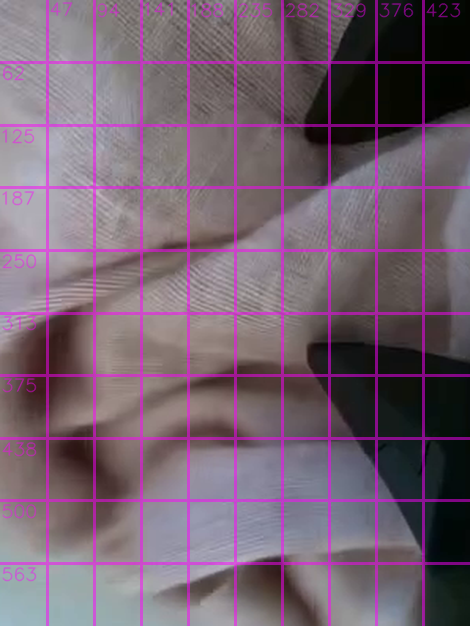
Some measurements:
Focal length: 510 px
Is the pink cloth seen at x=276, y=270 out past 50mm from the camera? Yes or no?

Yes.

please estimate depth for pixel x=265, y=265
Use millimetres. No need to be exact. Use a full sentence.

From the viewpoint of this photo, pixel x=265, y=265 is 99mm away.

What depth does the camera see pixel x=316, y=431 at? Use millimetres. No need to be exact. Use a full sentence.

Along the camera's viewing axis, pixel x=316, y=431 is 118mm out.

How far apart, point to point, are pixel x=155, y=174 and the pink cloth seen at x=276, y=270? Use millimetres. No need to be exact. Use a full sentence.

The direct distance between pixel x=155, y=174 and the pink cloth seen at x=276, y=270 works out to 30mm.

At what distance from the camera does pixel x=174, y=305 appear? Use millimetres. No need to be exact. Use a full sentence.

The camera sees pixel x=174, y=305 at a depth of 107mm.

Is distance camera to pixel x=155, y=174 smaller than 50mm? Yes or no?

No.

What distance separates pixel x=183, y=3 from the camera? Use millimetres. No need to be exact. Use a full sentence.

From where the picture was taken, pixel x=183, y=3 is about 89mm away.

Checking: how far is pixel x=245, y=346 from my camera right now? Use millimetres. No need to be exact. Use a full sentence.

The range from the camera to pixel x=245, y=346 is 109mm.

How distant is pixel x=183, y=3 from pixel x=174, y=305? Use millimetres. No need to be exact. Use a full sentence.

A straight line from pixel x=174, y=305 to pixel x=183, y=3 would be 56mm long.

